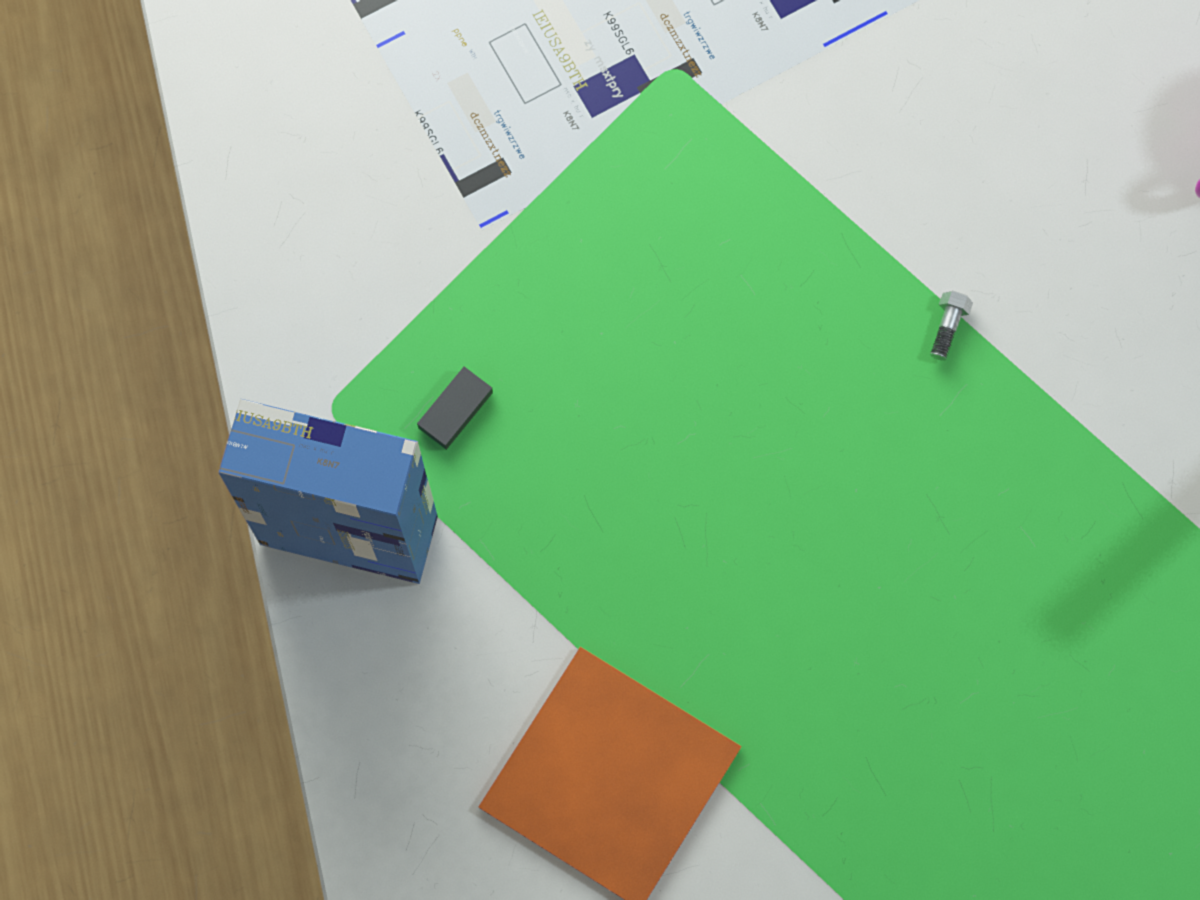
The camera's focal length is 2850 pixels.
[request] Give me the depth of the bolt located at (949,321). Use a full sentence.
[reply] The z-distance from the camera to the bolt located at (949,321) is 5.2 ft.
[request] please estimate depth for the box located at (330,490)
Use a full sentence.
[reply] From the look of it, the box located at (330,490) is 4.6 ft from the camera.
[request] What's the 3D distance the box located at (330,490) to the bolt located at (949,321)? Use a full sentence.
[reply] The distance separating the box located at (330,490) and the bolt located at (949,321) is roughly 1.3 ft.
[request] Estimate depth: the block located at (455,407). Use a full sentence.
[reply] The block located at (455,407) lies at roughly 5.2 ft from the camera.
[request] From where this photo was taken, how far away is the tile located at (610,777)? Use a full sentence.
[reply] In camera coordinates, the tile located at (610,777) has a depth of 5.0 ft.
